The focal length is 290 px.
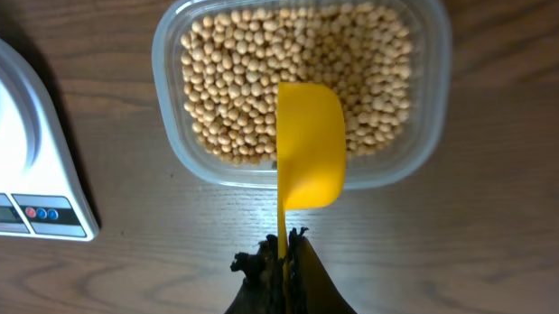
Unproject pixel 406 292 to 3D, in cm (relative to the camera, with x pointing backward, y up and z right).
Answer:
(-28.9, -13.4, 12.6)

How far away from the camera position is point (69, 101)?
0.886 feet

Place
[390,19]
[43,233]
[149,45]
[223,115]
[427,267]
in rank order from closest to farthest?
[390,19] < [223,115] < [149,45] < [427,267] < [43,233]

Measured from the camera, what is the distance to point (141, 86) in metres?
0.253

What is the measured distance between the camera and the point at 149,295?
352mm

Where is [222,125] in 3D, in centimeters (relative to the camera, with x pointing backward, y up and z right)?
(-19.3, 2.0, -3.7)

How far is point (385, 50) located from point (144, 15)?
0.614 ft

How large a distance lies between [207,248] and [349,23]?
25.3 cm

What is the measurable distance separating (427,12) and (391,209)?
6.61 inches

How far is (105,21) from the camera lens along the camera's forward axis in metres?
0.237

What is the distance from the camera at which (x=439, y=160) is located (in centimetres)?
23.6

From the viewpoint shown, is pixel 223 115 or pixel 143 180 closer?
pixel 223 115

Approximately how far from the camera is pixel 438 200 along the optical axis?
9.81 inches

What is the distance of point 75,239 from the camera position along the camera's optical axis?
31.7cm

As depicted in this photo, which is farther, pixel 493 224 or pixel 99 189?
pixel 99 189

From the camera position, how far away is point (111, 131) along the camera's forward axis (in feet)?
0.901

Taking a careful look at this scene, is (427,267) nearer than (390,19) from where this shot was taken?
No

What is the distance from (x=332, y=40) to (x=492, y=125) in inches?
5.65

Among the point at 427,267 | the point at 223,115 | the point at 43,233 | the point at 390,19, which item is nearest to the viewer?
the point at 390,19

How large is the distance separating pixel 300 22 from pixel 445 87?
8.8cm

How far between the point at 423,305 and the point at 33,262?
45.9 centimetres

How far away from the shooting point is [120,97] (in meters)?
0.260

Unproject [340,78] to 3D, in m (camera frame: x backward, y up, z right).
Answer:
(-0.182, 0.048, 0.038)
